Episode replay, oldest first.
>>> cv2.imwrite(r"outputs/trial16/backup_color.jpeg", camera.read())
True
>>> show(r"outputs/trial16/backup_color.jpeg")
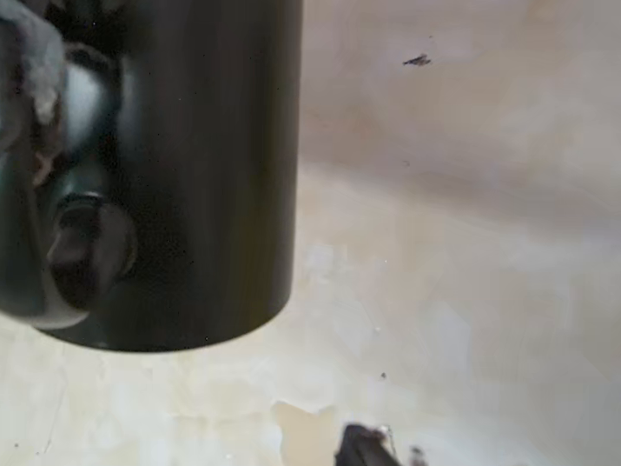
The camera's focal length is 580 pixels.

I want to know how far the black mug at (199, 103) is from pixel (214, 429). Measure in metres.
0.219 metres
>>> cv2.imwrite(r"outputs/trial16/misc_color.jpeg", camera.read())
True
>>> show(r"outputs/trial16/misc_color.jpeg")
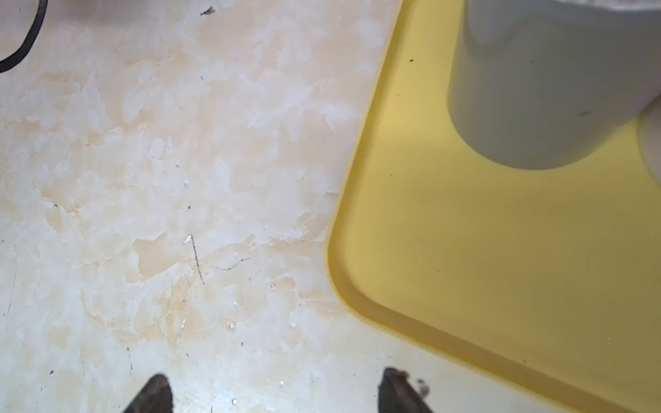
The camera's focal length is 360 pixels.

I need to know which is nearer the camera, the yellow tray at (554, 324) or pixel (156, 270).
The yellow tray at (554, 324)
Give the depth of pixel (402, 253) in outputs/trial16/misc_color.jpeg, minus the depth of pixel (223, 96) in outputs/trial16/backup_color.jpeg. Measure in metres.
0.091 metres
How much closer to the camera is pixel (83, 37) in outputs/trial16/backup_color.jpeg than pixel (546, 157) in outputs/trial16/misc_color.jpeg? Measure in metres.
0.081 metres
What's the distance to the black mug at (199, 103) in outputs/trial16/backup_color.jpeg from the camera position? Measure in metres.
0.118 metres
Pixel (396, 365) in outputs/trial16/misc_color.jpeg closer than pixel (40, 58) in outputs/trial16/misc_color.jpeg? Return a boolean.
True
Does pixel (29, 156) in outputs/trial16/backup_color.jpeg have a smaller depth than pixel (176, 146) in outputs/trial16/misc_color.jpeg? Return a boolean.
True
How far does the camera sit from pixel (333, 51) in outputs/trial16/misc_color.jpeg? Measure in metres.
0.250 metres
